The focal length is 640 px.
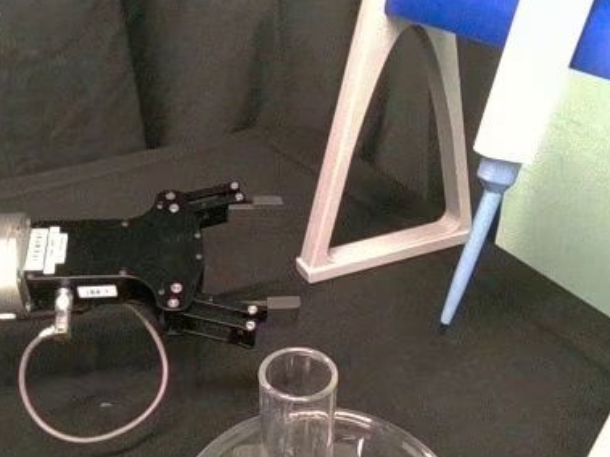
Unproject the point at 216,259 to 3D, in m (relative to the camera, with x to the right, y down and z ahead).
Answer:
(-0.079, 0.028, 0.562)

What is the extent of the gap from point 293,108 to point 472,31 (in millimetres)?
487

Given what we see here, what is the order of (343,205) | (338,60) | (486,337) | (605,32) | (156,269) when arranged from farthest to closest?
1. (338,60)
2. (343,205)
3. (486,337)
4. (156,269)
5. (605,32)

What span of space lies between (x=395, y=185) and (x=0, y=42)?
1.455ft

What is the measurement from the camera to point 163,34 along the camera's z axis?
0.747m

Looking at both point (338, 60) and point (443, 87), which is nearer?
point (443, 87)

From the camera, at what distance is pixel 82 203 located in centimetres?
66.7

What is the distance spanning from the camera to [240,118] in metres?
0.834

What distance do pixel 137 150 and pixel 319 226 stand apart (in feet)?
1.168

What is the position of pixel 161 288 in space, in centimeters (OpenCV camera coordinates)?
(-7.7, 3.2, 33.4)

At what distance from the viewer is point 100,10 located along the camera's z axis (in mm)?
685

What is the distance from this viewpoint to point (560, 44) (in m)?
0.302

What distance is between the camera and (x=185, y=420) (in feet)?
1.275

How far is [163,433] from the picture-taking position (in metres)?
0.379

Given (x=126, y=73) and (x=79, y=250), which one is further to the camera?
(x=126, y=73)

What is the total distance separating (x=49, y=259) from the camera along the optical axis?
33.3cm

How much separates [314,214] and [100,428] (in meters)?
0.240

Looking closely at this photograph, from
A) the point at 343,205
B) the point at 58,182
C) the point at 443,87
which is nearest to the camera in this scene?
the point at 443,87

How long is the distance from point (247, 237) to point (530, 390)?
0.282 m

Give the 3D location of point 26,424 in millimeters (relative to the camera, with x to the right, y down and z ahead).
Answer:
(-178, 125, 383)

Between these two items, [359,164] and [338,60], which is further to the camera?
[338,60]

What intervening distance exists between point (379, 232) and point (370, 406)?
22.3cm

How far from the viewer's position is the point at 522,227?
3.256 ft
